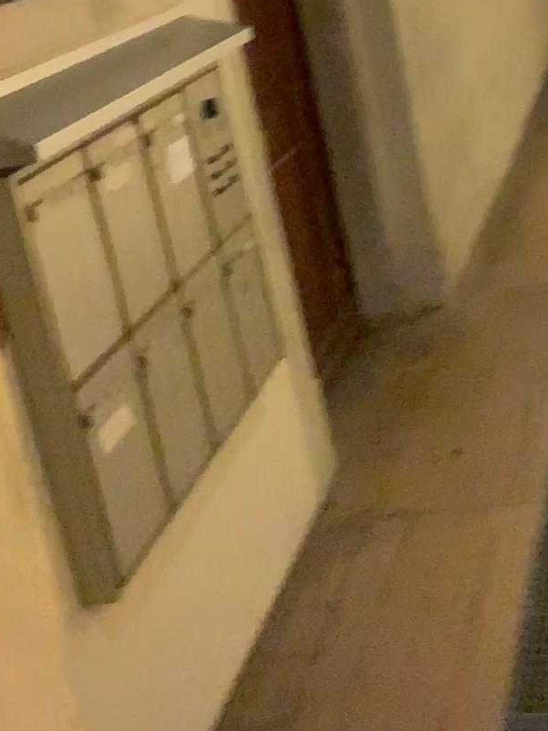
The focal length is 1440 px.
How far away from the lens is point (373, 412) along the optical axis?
4740 mm

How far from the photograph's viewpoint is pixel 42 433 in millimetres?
2537

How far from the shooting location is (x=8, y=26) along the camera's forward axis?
2694 millimetres

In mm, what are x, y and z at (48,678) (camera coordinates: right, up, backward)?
(-347, -479, -2269)

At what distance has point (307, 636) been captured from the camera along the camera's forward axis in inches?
140

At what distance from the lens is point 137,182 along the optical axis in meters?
2.93

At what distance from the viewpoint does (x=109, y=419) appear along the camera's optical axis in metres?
2.81

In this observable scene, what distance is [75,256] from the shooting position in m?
2.70

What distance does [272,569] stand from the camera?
3.76 m

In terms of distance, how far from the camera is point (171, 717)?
9.76 feet

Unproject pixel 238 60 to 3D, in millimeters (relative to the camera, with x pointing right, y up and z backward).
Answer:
(-89, 768, -3571)
